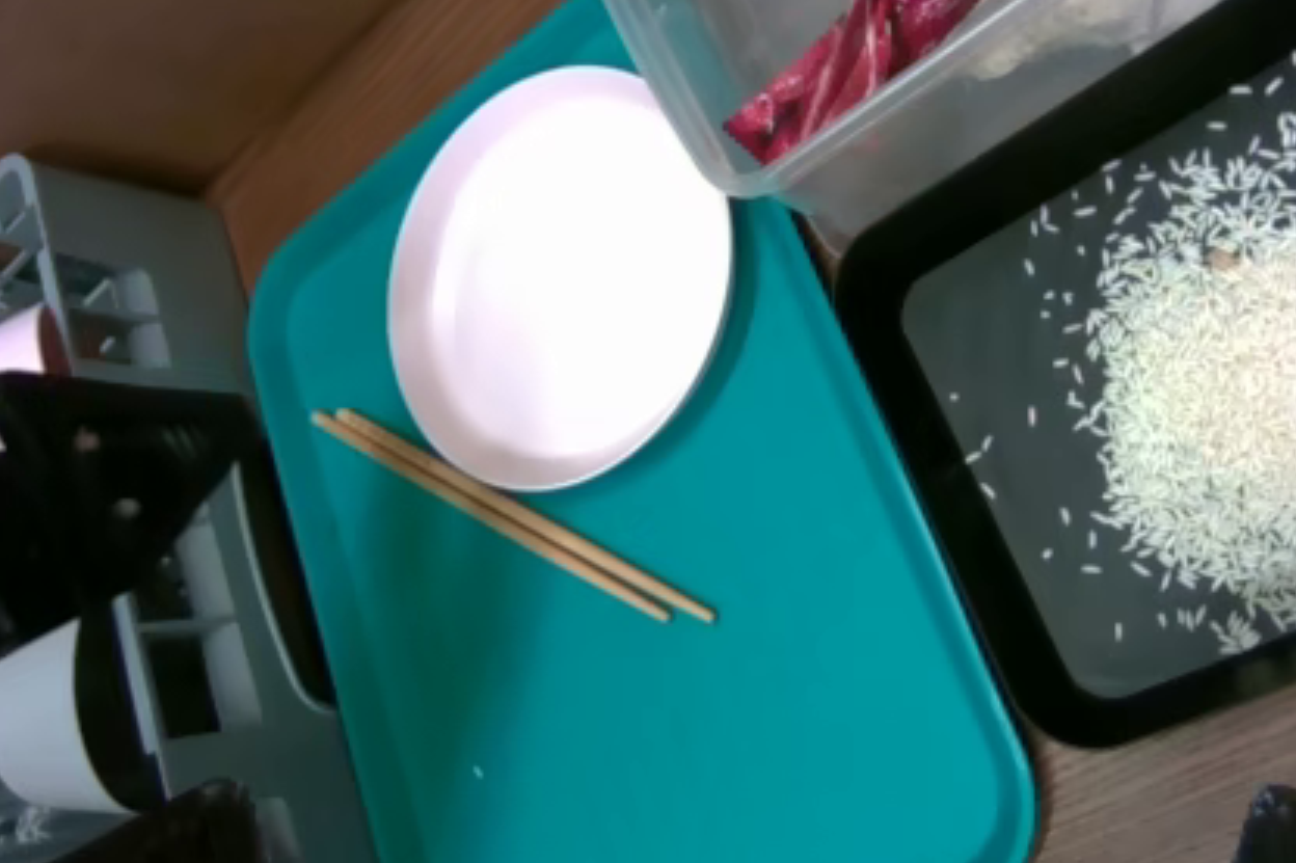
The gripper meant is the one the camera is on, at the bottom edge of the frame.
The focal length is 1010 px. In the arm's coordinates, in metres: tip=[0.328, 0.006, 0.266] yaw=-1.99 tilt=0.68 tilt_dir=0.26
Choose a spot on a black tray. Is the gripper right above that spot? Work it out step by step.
Black tray: at (1098, 702)
Going straight down, the gripper lands at: (1120, 634)
Gap right in the picture ≈ -0.007 m
Gap up in the picture ≈ -0.023 m
Picture right, in the arm's axes = (cos(yaw), sin(yaw)) = (cos(-1.99), sin(-1.99)) = (-0.407, -0.913)
Picture up, in the arm's axes = (-sin(yaw), cos(yaw)) = (0.913, -0.407)
Move = gap right × picture right + gap up × picture up = -0.007 × (-0.407, -0.913) + (-0.023) × (0.913, -0.407) = (-0.018, 0.016) m
Goal = tip + move = (0.328, 0.006) + (-0.018, 0.016) = (0.310, 0.022) m
Distance to move = √((-0.018)² + 0.016²) = 0.024 m
Lined up (within 0.02 m)? 0.024 ≥ 0.02, so no
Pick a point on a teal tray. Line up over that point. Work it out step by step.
Teal tray: at (696, 808)
Going straight down, the gripper lands at: (1120, 634)
Gap right in the picture ≈ -0.163 m
Gap up in the picture ≈ -0.077 m
Picture right, in the arm's axes = (cos(yaw), sin(yaw)) = (cos(-1.99), sin(-1.99)) = (-0.407, -0.913)
Picture up, in the arm's axes = (-sin(yaw), cos(yaw)) = (0.913, -0.407)
Move = gap right × picture right + gap up × picture up = -0.163 × (-0.407, -0.913) + (-0.077) × (0.913, -0.407) = (-0.004, 0.180) m
Goal = tip + move = (0.328, 0.006) + (-0.004, 0.180) = (0.324, 0.186) m
Distance to move = √((-0.004)² + 0.180²) = 0.180 m
Lined up before the move (within 0.02 m)? 0.180 ≥ 0.02, so no
